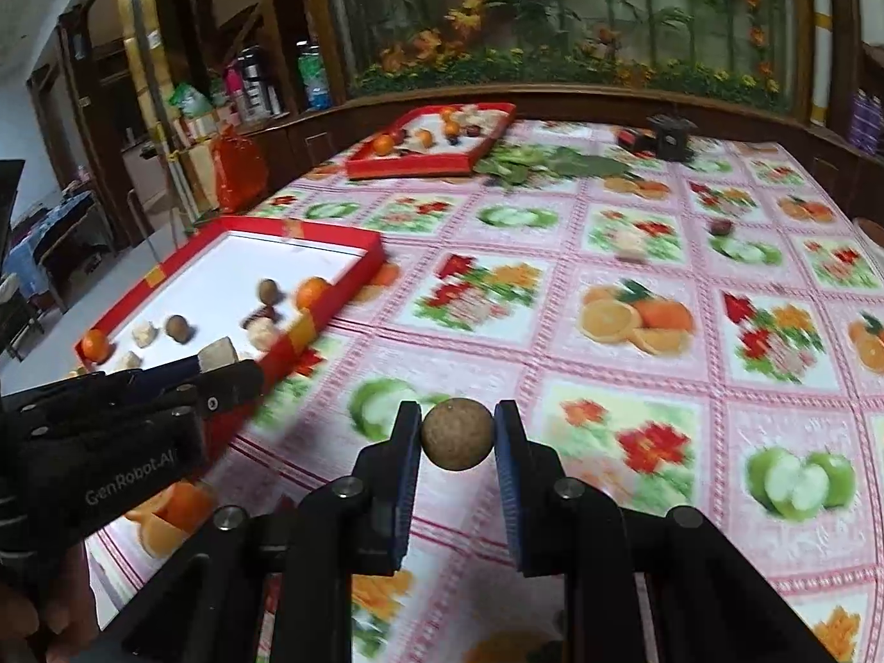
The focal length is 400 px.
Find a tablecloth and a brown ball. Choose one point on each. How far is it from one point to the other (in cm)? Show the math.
Tablecloth: pixel (652, 405), depth: about 20.9 cm
Brown ball: pixel (458, 434), depth: about 10.3 cm
Difference across the image: about 11.8 cm
Depth difference = 20.9 - 10.3 = 10.6 cm
Distance = sqrt(difference across the image^2 + depth difference^2) = sqrt(11.8^2 + 10.6^2) = 15.9 cm
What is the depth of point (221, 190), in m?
1.336
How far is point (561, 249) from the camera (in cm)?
34.2
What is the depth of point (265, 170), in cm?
146.6
